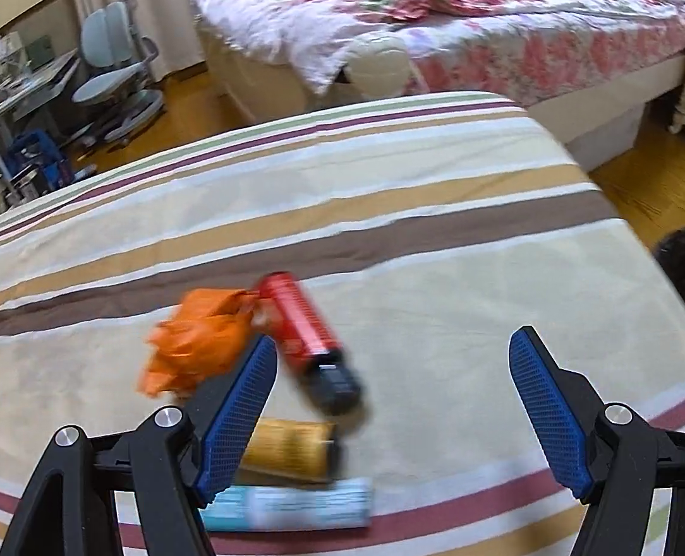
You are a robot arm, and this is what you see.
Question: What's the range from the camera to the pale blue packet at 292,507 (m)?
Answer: It's roughly 0.126 m from the lens.

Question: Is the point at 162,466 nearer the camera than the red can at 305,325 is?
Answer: Yes.

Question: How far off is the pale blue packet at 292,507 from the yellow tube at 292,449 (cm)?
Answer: That's roughly 2.4 cm.

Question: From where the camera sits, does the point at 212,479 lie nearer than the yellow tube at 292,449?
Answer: Yes.

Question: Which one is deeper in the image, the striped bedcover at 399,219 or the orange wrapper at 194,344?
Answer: The striped bedcover is the farther one.

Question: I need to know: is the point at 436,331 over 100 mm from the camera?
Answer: Yes.

